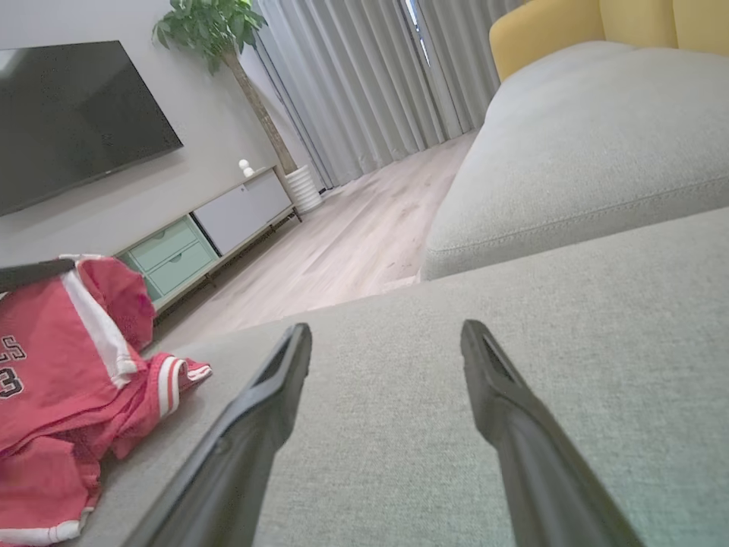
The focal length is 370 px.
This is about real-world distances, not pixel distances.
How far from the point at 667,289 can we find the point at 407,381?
0.150 metres

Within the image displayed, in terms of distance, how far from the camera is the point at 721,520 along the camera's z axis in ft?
0.325

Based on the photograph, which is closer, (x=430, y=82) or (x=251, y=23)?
(x=251, y=23)

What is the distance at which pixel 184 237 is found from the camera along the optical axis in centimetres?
224.5

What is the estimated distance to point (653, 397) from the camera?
0.143m

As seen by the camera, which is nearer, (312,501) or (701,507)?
(701,507)

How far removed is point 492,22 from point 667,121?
3.086 m

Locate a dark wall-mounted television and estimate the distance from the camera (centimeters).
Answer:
[39, 114], 201.7 centimeters

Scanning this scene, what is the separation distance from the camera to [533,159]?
1.836 feet

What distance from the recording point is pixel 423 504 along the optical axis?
0.490 feet

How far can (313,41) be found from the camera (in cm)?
349.7

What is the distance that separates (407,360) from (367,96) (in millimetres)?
3713

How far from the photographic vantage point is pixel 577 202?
43.2cm

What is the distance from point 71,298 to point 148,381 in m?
0.113

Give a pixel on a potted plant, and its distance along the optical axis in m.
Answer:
[213,22], 2.884 m

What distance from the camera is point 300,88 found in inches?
147.15

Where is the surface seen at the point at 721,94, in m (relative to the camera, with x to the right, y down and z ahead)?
(0.464, -0.235, 0.468)

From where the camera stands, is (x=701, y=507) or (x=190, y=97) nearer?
(x=701, y=507)

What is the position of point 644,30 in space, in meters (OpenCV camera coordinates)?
(0.961, -0.837, 1.272)

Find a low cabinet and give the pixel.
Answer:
(221, 228)
